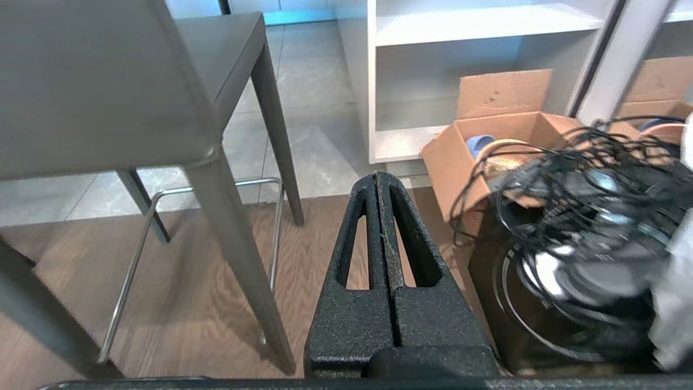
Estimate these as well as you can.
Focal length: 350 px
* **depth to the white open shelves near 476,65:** 1254 millimeters
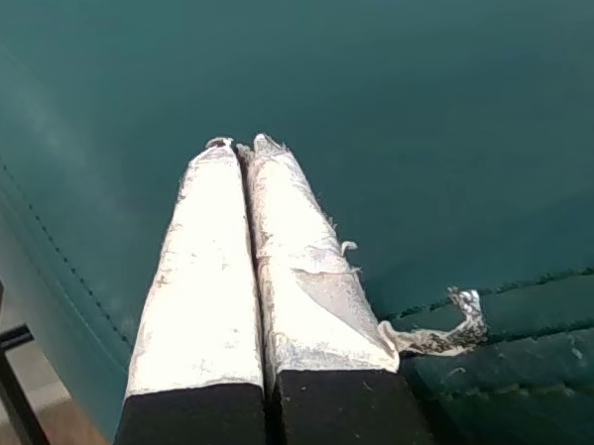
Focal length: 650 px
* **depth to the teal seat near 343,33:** 273 millimeters
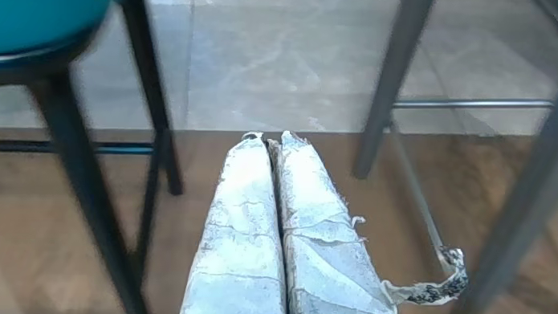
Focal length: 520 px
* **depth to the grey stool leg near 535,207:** 514 millimeters
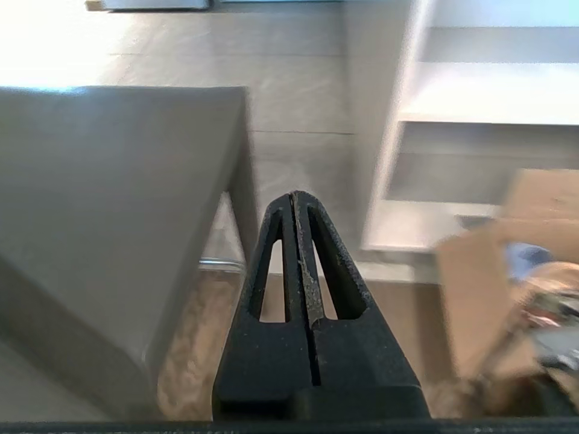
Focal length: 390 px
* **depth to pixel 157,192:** 359 millimeters
